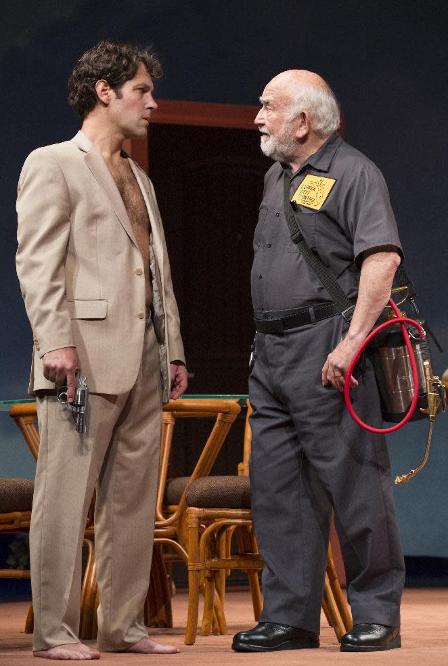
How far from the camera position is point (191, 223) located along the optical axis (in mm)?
12148

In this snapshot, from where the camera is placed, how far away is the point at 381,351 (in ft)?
18.7

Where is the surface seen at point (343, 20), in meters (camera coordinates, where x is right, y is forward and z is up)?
(0.67, 12.44, 1.75)

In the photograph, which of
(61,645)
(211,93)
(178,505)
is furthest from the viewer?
(211,93)

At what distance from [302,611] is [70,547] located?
2.45 ft

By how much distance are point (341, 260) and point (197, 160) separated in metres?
6.28

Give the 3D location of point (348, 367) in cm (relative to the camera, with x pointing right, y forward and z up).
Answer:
(31, 556, -9)

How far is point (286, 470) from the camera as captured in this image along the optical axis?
19.4 ft

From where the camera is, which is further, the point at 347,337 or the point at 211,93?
the point at 211,93

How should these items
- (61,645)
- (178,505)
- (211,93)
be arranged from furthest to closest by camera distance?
(211,93) > (178,505) > (61,645)

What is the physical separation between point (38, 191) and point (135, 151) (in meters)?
5.71

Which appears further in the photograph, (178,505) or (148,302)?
(178,505)

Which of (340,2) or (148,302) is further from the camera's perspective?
(340,2)

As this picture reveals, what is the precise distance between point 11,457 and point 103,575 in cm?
586

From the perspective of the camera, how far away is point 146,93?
604 centimetres

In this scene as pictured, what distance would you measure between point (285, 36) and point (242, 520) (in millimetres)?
6069

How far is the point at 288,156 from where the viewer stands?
241 inches

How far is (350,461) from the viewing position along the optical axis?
5.68 metres

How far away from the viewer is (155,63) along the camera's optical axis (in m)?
6.12

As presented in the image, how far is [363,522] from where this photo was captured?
5.67 meters

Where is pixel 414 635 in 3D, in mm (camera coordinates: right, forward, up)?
(589, 6883, -937)

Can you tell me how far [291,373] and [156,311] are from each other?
41cm

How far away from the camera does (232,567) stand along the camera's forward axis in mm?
6570
